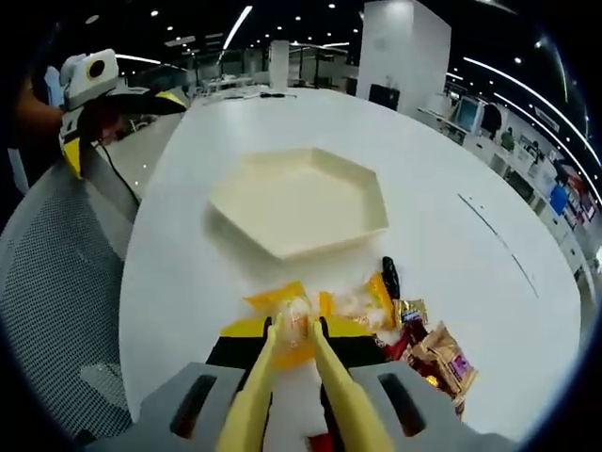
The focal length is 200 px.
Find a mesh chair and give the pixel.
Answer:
(56, 311)

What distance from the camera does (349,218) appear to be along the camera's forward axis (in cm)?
22.9

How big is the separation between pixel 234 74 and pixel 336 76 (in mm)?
2825

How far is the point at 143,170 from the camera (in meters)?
2.106

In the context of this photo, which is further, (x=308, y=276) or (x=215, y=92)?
(x=215, y=92)

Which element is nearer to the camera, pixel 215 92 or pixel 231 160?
pixel 231 160

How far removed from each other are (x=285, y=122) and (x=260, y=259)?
1.570 ft

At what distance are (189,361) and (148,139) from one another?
4.716m

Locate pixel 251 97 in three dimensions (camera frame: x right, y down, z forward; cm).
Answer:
(-25.4, -74.4, 91.4)

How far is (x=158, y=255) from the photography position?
18.5 cm

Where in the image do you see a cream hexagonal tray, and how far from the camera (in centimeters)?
[296,198], 25.3 centimeters

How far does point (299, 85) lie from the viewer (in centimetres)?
445.4

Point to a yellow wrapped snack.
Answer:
[292, 315]

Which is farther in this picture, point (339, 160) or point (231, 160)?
point (231, 160)

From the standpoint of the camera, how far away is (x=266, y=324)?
92 mm

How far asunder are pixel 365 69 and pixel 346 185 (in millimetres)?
3272

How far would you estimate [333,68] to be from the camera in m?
3.836

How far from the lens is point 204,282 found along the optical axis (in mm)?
169

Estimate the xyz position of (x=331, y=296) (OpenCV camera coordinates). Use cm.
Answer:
(3.0, 5.6, 16.3)

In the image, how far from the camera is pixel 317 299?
165 mm
